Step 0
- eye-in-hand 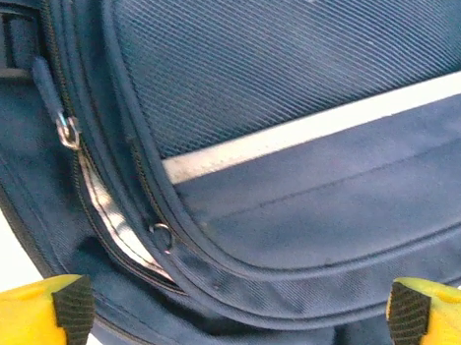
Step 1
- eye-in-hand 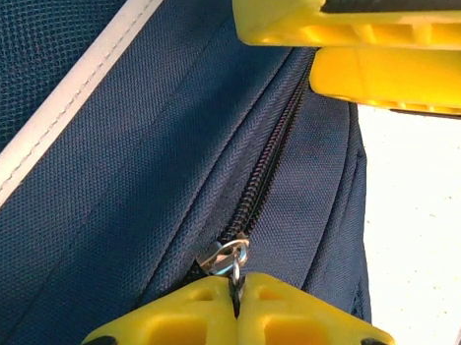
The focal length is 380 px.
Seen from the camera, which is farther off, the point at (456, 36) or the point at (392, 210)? point at (392, 210)
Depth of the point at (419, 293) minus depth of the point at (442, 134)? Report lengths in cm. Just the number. -5.6
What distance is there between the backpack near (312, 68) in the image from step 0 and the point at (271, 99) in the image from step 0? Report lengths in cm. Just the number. 2.5
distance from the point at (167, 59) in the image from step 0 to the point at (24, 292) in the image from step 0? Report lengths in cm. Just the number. 9.8
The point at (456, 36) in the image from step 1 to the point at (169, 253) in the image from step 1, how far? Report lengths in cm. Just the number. 7.4
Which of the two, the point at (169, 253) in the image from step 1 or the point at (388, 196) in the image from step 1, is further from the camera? point at (388, 196) in the image from step 1
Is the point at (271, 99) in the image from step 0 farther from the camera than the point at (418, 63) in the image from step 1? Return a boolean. True
